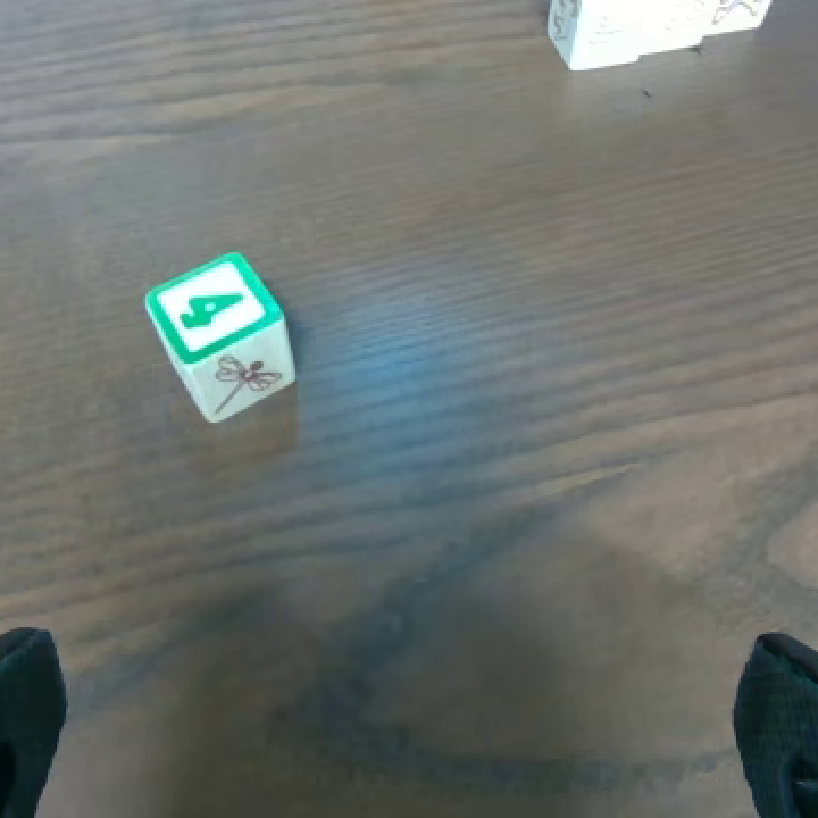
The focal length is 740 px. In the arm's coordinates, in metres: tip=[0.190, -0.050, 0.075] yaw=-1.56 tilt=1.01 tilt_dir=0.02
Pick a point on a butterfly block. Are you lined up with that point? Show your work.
Butterfly block: pixel (214, 310)
Spot straight below the gripper: (393, 754)
Offset right in the picture ≈ -0.048 m
Offset up in the picture ≈ 0.106 m
Picture right, in the arm's axes = (cos(yaw), sin(yaw)) = (cos(-1.56), sin(-1.56)) = (0.011, -1.000)
Picture up, in the arm's axes = (-sin(yaw), cos(yaw)) = (1.000, 0.011)
Move = offset right × picture right + offset up × picture up = -0.048 × (0.011, -1.000) + 0.106 × (1.000, 0.011) = (0.105, 0.049) m
New position = tip + move = (0.190, -0.050) + (0.105, 0.049) = (0.295, -0.001) m
Length of the move = √(0.105² + 0.049²) = 0.116 m
Lined up (within 0.02 m)? 0.116 ≥ 0.02, so no
